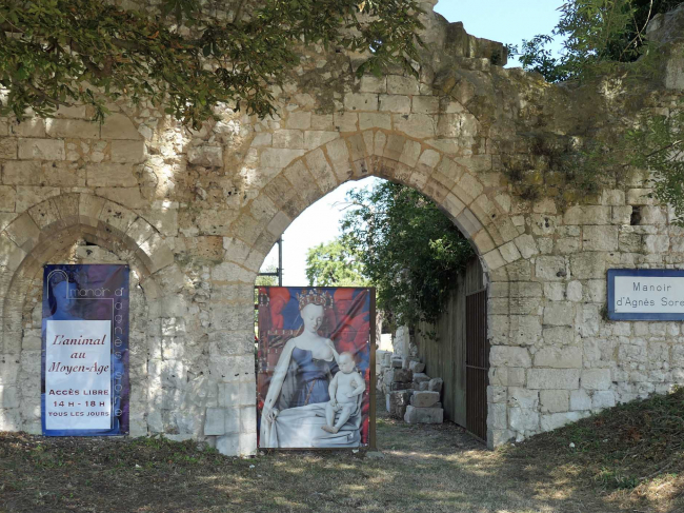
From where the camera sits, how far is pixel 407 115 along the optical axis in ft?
23.3

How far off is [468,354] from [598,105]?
3.18 meters

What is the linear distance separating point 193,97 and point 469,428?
5.26 m

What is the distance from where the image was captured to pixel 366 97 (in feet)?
23.1

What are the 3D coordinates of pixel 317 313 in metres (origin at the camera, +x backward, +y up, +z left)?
(-7.24, -0.57, 0.25)

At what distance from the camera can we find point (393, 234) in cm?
1097

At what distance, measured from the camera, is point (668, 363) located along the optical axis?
23.7 ft

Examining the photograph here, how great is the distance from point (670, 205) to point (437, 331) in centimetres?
424

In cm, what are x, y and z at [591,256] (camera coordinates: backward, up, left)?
(-724, 0, -249)

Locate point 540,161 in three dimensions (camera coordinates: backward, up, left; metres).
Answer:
(-7.22, 0.94, -1.97)

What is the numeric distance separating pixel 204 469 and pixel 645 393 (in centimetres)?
430

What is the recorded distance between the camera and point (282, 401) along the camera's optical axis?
7.15 meters

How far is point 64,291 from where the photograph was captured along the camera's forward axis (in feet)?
22.5

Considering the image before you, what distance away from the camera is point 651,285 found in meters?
7.25

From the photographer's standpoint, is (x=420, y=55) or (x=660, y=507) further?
(x=420, y=55)

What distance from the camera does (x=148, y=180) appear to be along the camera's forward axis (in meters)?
6.74

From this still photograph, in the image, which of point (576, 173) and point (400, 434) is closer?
point (576, 173)

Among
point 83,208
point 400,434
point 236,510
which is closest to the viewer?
point 236,510

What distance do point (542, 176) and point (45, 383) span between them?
16.9 feet

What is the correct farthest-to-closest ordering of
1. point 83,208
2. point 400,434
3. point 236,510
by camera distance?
point 400,434 > point 83,208 > point 236,510

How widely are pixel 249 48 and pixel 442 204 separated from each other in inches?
108

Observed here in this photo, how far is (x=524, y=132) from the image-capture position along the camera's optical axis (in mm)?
7348

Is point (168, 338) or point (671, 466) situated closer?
point (671, 466)
